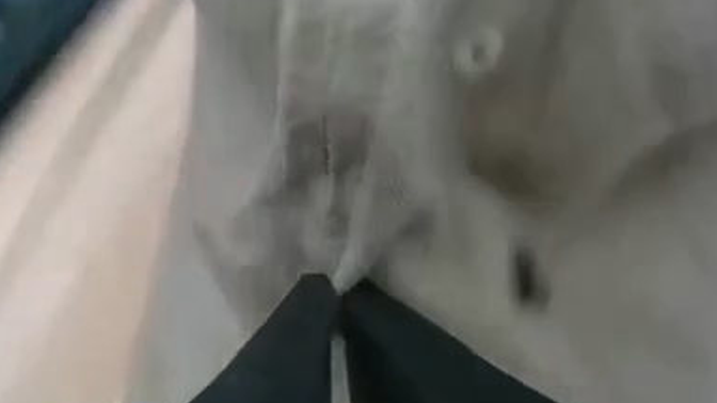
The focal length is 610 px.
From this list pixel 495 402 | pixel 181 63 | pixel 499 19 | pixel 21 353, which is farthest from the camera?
pixel 181 63

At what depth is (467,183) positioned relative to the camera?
3.98 inches

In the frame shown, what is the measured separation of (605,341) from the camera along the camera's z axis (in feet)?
0.36

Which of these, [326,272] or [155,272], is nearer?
[326,272]

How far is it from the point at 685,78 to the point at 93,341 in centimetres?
17.9

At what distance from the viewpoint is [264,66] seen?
96mm

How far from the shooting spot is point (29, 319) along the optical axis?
19.2 cm

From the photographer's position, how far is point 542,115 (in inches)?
3.97

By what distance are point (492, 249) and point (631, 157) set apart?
0.083ft

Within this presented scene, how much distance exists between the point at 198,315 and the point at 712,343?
143 mm

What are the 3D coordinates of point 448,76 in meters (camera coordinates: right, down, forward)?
(0.013, -0.018, 0.090)

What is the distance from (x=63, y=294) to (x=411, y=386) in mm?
168

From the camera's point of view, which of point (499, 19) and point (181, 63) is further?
point (181, 63)

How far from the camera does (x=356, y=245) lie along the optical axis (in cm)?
9.6

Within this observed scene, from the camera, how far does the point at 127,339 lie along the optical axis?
19.5 centimetres

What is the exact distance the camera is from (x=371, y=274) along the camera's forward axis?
3.89 inches

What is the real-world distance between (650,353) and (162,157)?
17.4 centimetres

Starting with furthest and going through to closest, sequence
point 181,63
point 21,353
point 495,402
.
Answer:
point 181,63 > point 21,353 > point 495,402

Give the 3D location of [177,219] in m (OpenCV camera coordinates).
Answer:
(-0.065, 0.006, 0.213)

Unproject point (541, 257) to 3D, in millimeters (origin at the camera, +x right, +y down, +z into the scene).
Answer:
(30, 9, 108)

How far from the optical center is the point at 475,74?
92 mm

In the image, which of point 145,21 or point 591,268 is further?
point 145,21

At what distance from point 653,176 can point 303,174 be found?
0.182 feet
